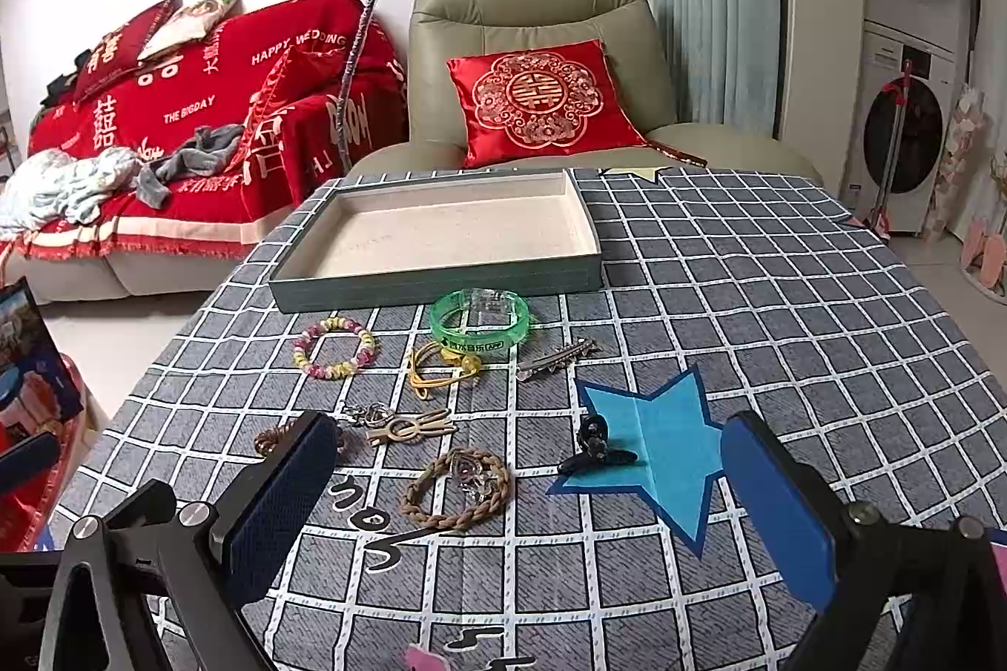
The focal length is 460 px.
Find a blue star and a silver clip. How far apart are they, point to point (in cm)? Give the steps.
Blue star: at (672, 437), depth ~ 25.3 cm
Silver clip: at (582, 347), depth ~ 31.9 cm
Difference across the image ~ 6.7 cm
Depth difference = 31.9 - 25.3 = 6.6 cm
Straight-line distance = sqrt(difference across the image**2 + depth difference**2) = sqrt(6.7**2 + 6.6**2) = 9.4 cm
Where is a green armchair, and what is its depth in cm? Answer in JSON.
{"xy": [492, 2], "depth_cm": 114.3}
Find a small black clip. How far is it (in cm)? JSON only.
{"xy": [595, 454], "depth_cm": 23.2}
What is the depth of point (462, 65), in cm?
110.0
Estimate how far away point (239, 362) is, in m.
0.324
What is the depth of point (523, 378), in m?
0.300
